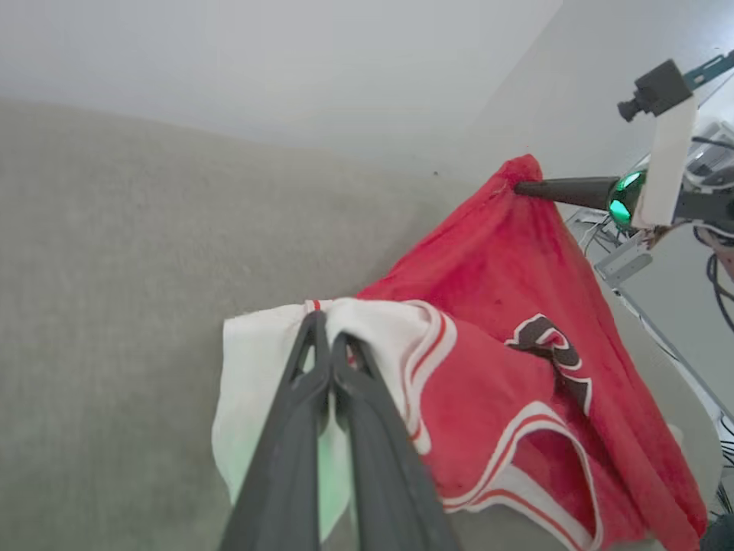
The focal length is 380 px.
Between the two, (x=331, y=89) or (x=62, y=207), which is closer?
(x=62, y=207)

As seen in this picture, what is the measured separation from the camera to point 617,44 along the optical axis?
0.714 meters

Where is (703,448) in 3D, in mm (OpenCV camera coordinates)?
(346, 179, 410)

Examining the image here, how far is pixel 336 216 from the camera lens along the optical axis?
1.047 ft

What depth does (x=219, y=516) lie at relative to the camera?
15.0 centimetres

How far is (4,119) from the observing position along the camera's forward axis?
0.725 feet

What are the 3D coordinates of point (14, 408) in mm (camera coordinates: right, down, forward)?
(-139, 53, 134)

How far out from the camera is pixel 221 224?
0.249 m

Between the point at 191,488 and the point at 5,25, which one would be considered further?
the point at 5,25

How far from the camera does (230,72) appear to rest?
41.8 cm

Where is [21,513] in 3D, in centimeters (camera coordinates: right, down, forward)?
(-12.1, 8.5, 11.9)

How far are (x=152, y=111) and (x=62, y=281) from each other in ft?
1.037

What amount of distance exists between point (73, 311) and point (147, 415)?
0.208 ft

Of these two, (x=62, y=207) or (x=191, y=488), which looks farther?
(x=62, y=207)

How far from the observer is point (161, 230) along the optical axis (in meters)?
0.222

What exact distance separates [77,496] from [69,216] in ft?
0.485

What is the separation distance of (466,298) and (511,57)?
50.3cm

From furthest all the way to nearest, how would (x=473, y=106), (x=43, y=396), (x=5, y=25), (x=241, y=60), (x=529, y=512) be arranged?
(x=473, y=106), (x=241, y=60), (x=5, y=25), (x=529, y=512), (x=43, y=396)

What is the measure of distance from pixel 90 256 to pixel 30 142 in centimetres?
10.8

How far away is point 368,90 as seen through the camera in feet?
1.736

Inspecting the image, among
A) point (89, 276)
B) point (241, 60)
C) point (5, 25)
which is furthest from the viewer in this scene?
point (241, 60)

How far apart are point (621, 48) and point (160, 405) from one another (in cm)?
93.8

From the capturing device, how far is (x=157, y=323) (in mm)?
184
